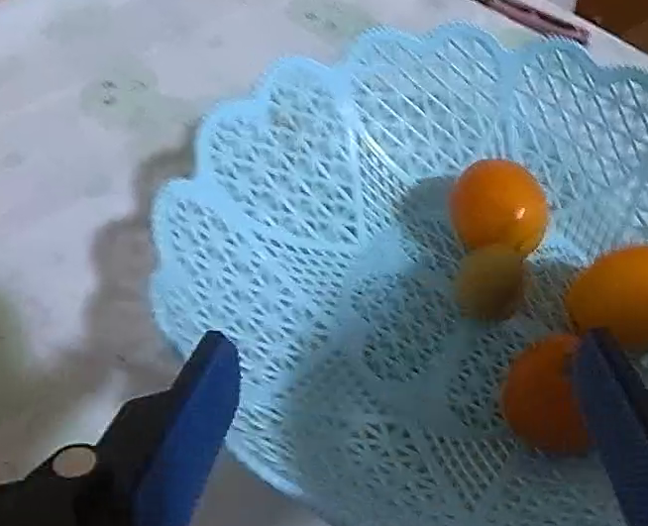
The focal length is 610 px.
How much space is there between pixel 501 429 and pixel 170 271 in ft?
0.372

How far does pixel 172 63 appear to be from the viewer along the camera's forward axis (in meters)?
0.326

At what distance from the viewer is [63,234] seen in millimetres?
250

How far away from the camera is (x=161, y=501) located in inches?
3.12

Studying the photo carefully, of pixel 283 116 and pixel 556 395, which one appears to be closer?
pixel 556 395

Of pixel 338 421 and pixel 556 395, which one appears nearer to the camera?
pixel 556 395

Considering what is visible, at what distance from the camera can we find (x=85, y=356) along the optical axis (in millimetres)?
214

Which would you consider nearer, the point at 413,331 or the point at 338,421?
the point at 338,421

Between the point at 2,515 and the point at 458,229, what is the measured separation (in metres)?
0.193

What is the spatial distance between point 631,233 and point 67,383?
8.85 inches

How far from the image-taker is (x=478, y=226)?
221 millimetres

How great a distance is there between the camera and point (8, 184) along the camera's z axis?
26.9cm

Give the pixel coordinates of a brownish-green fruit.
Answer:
(490, 282)

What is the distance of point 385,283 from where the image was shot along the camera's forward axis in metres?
0.227

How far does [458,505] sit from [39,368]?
15.5 centimetres

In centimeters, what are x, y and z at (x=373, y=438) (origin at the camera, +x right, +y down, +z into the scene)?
(1.4, 5.4, 18.2)

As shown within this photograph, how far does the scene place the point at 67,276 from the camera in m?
0.236

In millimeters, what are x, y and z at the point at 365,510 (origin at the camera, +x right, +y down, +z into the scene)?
(8, 58, 134)

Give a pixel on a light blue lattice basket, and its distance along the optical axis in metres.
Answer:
(315,221), 0.235 metres
